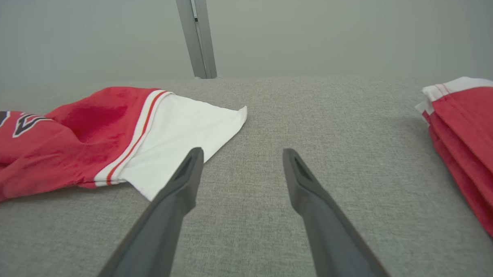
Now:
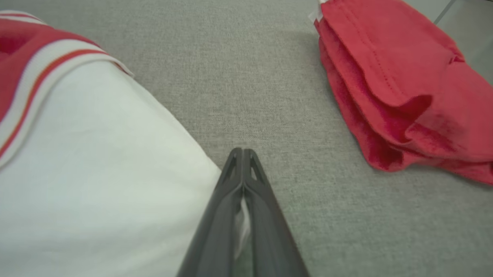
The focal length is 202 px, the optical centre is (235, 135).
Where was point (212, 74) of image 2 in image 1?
[338, 166]
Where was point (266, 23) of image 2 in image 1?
[369, 110]
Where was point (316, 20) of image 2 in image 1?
[426, 112]
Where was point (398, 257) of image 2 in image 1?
out of view
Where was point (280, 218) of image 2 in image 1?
on the gripper
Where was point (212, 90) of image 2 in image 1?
[342, 183]
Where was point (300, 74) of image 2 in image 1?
[419, 165]
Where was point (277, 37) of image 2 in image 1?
[384, 125]
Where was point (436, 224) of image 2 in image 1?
out of view
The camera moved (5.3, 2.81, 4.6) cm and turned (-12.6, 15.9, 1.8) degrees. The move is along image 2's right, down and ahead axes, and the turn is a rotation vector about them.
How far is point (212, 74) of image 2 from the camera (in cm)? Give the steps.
In image 1: (338, 166)
Lens distortion: small
Corrected for the turn = (338, 166) rotated by (12.6, -15.9, -1.8) degrees = (274, 118)
Parallax in x = 274 - 212 = 62 px
Pixels from centre = 274 - 235 = 39 px
Depth = (focal length · move right - pixels from centre · move ahead) / parallax = (202 · 5.3 - 39 · 4.6) / 62 = (1070.6 - 179.4) / 62 = 891.2 / 62 = 14.4 cm
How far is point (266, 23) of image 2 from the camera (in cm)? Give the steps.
In image 1: (369, 110)
Lens distortion: small
Corrected for the turn = (369, 110) rotated by (12.6, -15.9, -1.8) degrees = (302, 66)
Parallax in y = 66 - 23 = 43 px
Pixels from centre = 66 - 135 = -69 px
Depth = (focal length · move down - pixels from centre · move ahead) / parallax = (202 · 2.81 - (-69) · 4.6) / 43 = (567.62 - (-317.4)) / 43 = 885.02 / 43 = 20.6 cm
